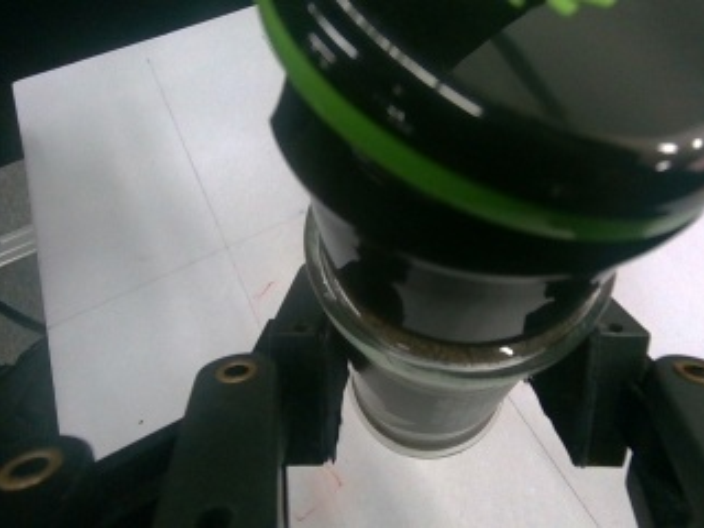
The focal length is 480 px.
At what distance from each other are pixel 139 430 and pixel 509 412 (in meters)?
0.178

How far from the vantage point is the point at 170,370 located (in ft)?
0.839

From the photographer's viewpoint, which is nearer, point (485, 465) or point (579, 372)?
point (579, 372)

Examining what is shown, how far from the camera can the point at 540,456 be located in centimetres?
20.4

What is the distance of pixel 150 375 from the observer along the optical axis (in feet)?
0.840

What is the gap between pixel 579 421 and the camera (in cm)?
7.5

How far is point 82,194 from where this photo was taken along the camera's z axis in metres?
0.337

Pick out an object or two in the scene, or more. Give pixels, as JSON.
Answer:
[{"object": "jar", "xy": [500, 221]}]

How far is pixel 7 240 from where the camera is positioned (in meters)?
1.157

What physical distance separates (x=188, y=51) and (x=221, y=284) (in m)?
0.242

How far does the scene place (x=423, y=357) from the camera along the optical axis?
0.063 meters

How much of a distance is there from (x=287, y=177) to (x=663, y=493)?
28.5 centimetres

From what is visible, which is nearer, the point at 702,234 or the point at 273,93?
the point at 702,234

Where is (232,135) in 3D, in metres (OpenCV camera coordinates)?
(-0.084, -0.092, 0.348)

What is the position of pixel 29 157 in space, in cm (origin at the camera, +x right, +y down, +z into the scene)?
(-23.2, -7.7, 36.5)

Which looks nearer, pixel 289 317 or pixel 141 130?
pixel 289 317

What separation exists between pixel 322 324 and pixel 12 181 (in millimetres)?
1459

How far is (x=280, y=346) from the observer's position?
75 mm
